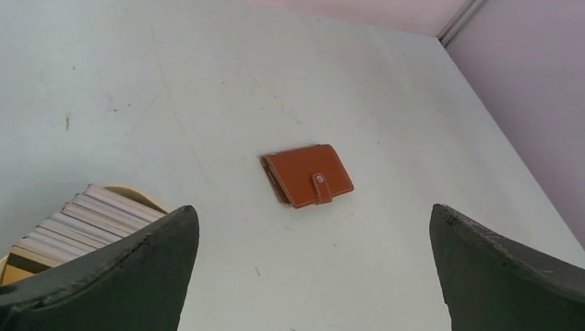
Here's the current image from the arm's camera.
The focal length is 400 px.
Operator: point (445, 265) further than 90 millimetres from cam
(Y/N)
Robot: Y
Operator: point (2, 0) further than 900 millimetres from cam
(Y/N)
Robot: N
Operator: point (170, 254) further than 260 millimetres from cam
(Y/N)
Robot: N
